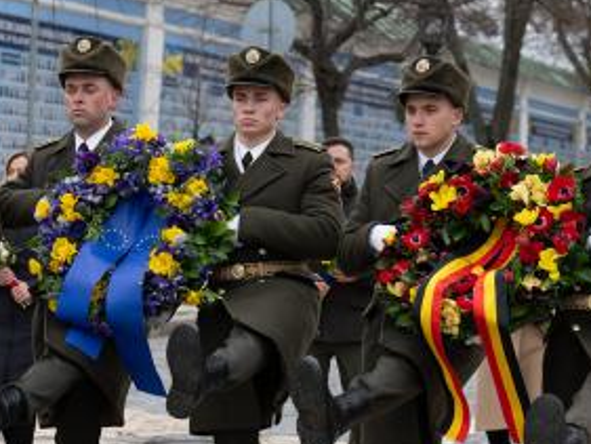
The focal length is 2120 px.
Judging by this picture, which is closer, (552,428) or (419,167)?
(552,428)

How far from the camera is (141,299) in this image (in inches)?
296

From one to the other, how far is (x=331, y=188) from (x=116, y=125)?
3.09 ft

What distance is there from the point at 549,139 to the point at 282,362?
4591 cm

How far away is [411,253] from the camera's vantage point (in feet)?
23.9

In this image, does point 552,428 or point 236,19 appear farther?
point 236,19

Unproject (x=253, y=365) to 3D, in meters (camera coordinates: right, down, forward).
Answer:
(-0.15, 0.50, 7.39)

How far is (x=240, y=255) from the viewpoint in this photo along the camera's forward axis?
7713mm

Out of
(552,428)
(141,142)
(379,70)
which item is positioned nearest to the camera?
(552,428)

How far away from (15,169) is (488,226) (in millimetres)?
6647

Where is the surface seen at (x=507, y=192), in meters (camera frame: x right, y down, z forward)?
(0.70, -0.10, 7.09)

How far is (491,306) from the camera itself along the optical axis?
22.7 feet

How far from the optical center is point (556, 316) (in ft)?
23.4

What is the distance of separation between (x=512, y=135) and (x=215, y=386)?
135 feet

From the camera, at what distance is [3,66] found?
28.6 m

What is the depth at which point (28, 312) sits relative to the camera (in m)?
12.4

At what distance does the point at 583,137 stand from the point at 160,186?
162ft

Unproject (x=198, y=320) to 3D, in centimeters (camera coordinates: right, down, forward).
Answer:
(-36, 36, 779)

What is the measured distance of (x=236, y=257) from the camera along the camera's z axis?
771 centimetres

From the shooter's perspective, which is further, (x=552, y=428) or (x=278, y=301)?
(x=278, y=301)

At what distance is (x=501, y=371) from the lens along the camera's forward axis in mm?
7060

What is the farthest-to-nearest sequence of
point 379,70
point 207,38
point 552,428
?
point 379,70 → point 207,38 → point 552,428

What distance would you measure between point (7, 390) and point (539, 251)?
6.43ft
